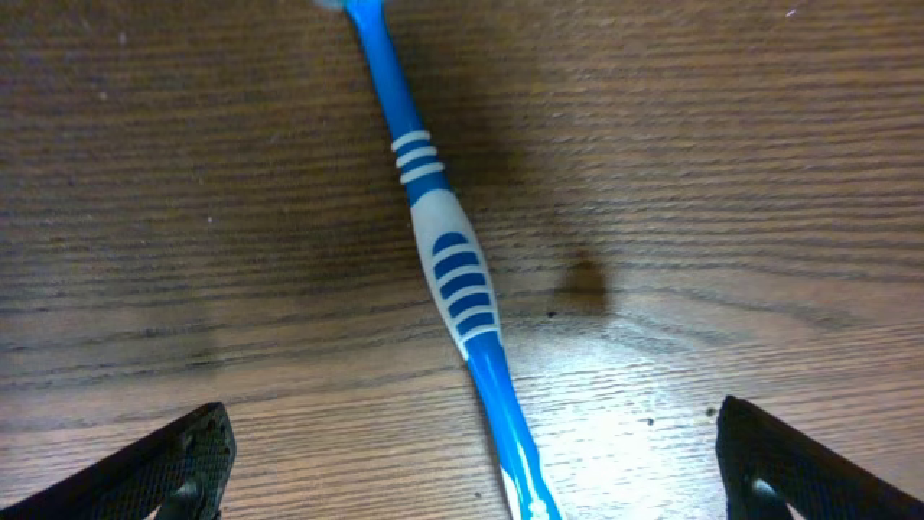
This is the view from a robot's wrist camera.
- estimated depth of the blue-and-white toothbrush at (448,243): 10 centimetres
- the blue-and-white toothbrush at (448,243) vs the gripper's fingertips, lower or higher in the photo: higher
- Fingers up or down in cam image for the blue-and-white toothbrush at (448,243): up
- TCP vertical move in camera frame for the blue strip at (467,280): up
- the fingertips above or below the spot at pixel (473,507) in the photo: above
